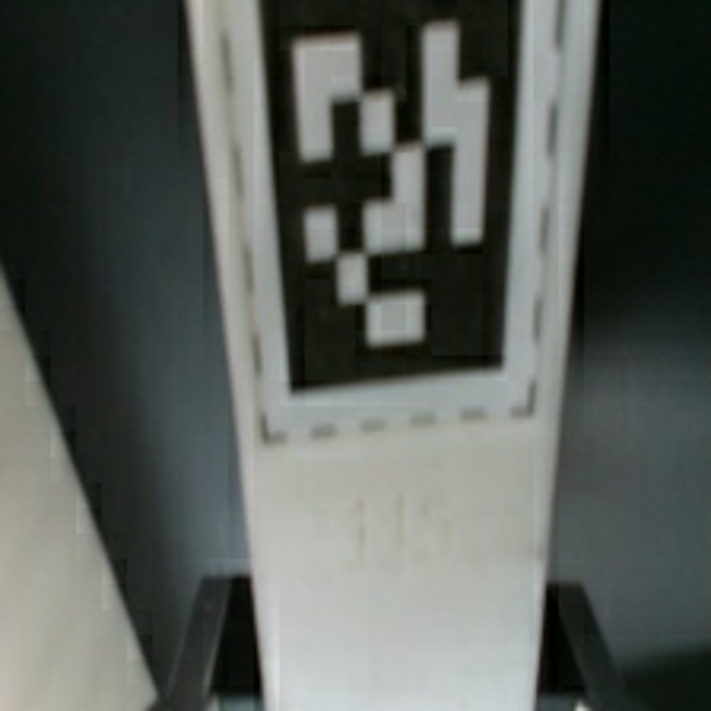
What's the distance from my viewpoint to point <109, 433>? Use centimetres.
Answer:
9.1 centimetres
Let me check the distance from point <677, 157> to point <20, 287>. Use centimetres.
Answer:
10.4 centimetres
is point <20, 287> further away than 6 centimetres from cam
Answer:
Yep
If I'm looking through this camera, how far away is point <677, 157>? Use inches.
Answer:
2.9 inches
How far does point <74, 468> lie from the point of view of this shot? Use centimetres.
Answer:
9.3 centimetres
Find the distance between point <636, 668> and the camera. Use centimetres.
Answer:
10.1 centimetres
